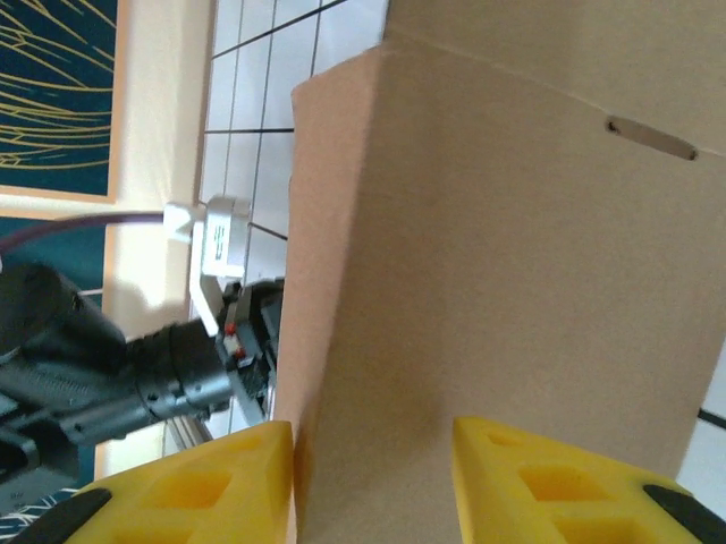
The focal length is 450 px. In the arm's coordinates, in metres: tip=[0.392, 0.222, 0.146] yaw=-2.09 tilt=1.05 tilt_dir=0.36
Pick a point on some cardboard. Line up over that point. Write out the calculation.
Cardboard: at (507, 261)
Going straight down, the gripper lands at: (372, 441)
Gap right in the image ~ 0.019 m
Gap up in the image ~ 0.037 m
Image right, in the arm's axes = (cos(yaw), sin(yaw)) = (cos(-2.09), sin(-2.09)) = (-0.496, -0.868)
Image up, in the arm's axes = (-sin(yaw), cos(yaw)) = (0.868, -0.496)
Move = gap right * image right + gap up * image up = 0.019 * (-0.496, -0.868) + 0.037 * (0.868, -0.496) = (0.023, -0.035) m
New position = tip + move = (0.392, 0.222) + (0.023, -0.035) = (0.415, 0.187) m
Distance to move = sqrt(0.023**2 + (-0.035)**2) = 0.042 m
Lined up before the move (within 0.02 m)? 0.042 >= 0.02, so no
